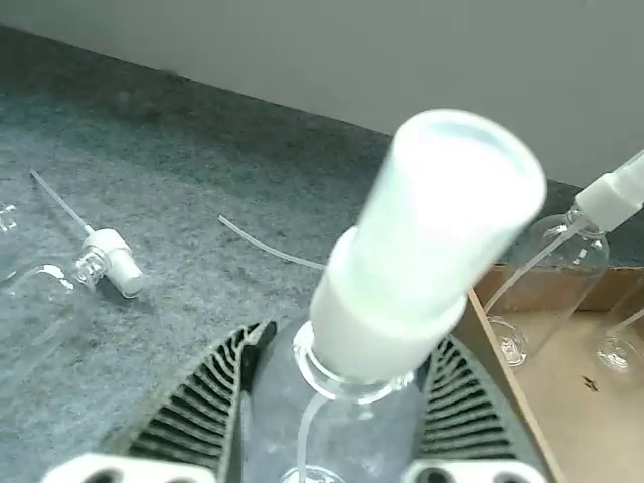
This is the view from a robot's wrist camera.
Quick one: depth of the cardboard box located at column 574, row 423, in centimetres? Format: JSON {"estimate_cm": 25.6}
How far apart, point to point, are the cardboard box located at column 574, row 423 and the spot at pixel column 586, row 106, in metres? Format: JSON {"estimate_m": 0.283}
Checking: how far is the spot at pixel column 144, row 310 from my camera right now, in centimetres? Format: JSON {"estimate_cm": 26.0}
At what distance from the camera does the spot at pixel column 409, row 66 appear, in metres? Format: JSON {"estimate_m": 0.423}
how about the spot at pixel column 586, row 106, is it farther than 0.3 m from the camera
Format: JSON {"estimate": true}
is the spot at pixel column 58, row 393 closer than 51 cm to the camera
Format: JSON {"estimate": true}
